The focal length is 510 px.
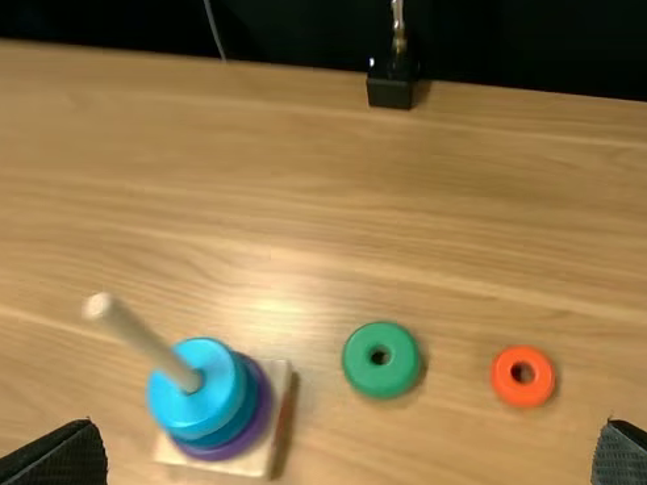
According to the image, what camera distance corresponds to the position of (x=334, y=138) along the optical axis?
52.0cm

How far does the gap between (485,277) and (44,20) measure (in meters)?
0.75

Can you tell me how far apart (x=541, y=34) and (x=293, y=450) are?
1.674 feet

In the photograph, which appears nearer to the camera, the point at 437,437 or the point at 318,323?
the point at 437,437

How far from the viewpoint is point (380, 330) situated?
0.38m

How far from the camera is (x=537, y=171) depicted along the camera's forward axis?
455mm

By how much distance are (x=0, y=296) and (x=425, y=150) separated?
0.42 m

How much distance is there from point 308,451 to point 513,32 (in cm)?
50.2

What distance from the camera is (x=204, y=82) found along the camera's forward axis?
60.5cm

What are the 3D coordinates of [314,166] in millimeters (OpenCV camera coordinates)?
(-8, -74, 505)

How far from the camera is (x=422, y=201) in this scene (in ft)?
1.51

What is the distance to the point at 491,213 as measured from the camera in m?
0.44

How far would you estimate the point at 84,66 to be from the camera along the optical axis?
0.66m

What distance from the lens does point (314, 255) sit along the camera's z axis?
0.45 m

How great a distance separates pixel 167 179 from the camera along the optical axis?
0.53 metres

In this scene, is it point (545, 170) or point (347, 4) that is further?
point (347, 4)

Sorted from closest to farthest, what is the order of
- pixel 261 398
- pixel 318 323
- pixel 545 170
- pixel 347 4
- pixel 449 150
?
pixel 261 398 < pixel 318 323 < pixel 545 170 < pixel 449 150 < pixel 347 4

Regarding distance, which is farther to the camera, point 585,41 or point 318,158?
point 585,41

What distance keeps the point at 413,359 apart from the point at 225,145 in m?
0.31

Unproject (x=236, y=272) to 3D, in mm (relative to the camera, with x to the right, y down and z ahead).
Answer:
(-77, 27, 455)

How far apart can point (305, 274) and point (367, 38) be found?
0.36 meters

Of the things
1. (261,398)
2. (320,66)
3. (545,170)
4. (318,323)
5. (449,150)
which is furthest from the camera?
(320,66)

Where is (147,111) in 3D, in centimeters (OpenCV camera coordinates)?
(-19.9, -15.0, 59.5)
